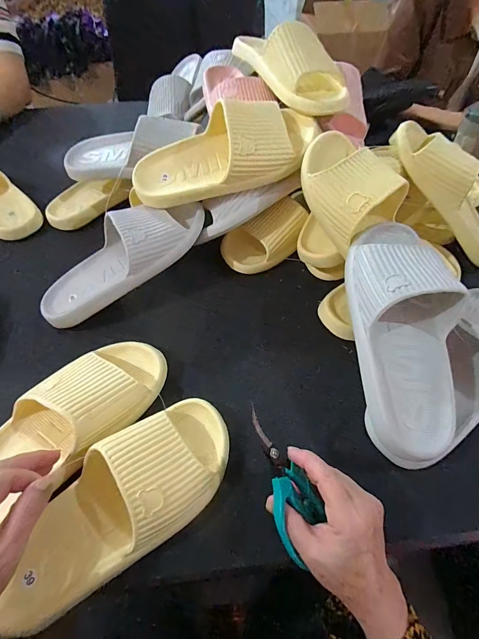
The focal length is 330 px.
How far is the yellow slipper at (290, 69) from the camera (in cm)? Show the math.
Opposite edges: (249, 37), (329, 115)
Actual size parallel to the image plane ≈ 16.9 cm
Size in pixels = √((329 − 249)² + (115 − 37)²) = 112 px
Depth = focal length × actual size / size in pixels = 330 × 16.9 / 112 = 49.8 cm
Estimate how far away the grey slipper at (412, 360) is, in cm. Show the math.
Opposite edges: (395, 222), (430, 466)
Actual size parallel to the image plane ≈ 27.1 cm
Size in pixels = √((430 − 395)² + (466 − 222)²) = 246 px
Depth = focal length × actual size / size in pixels = 330 × 27.1 / 246 = 36.4 cm
